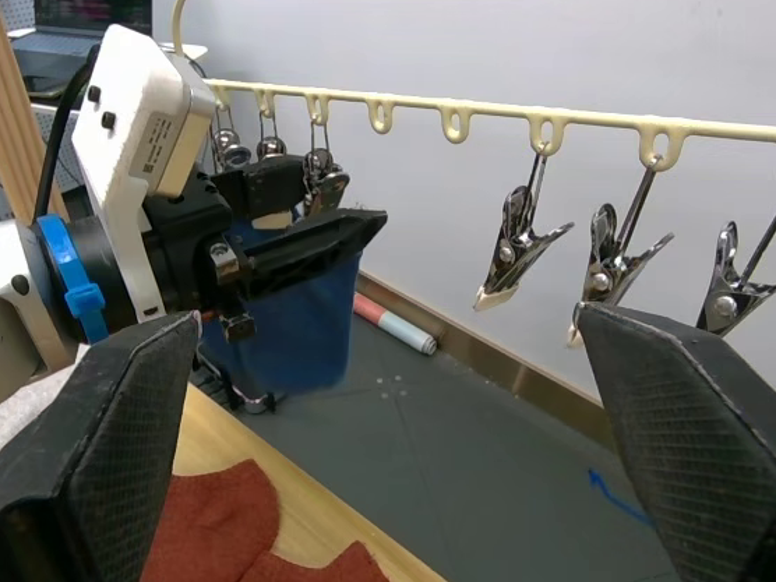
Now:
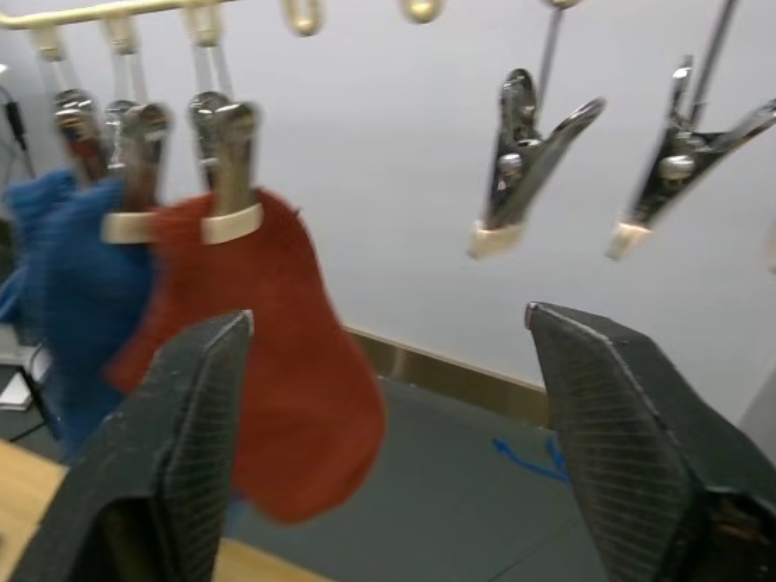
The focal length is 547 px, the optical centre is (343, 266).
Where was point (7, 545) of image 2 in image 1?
hidden
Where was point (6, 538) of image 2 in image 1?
hidden
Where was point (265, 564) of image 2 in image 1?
[324, 496]
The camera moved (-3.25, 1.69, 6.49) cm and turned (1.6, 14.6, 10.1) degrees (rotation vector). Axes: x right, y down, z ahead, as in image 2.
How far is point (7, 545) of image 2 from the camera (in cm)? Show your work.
Same point in image 1: hidden, so can't triangulate
Depth ≈ 27.6 cm
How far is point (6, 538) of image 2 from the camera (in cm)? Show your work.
Same point in image 1: hidden, so can't triangulate
Depth ≈ 27.9 cm
